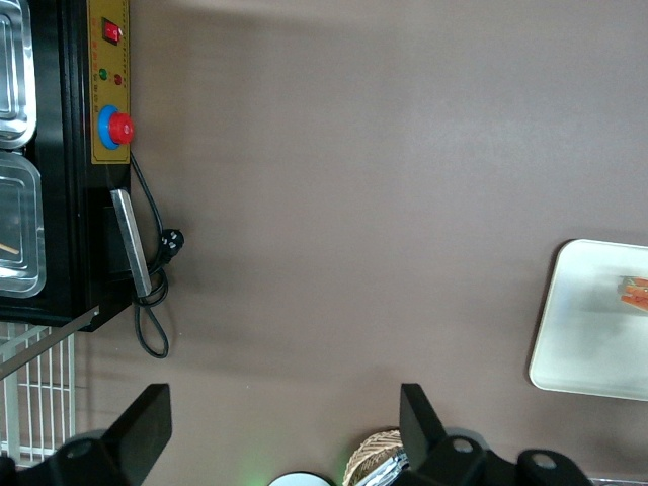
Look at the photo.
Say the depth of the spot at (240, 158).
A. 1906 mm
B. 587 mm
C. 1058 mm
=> B.
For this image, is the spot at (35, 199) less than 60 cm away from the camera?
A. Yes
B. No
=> A.
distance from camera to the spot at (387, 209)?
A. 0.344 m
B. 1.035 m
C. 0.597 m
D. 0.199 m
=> C.
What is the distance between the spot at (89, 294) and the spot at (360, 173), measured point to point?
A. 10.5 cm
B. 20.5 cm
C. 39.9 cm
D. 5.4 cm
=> C.
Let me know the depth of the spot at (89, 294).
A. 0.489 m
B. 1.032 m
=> A.
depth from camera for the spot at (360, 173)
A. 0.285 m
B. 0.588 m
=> B.
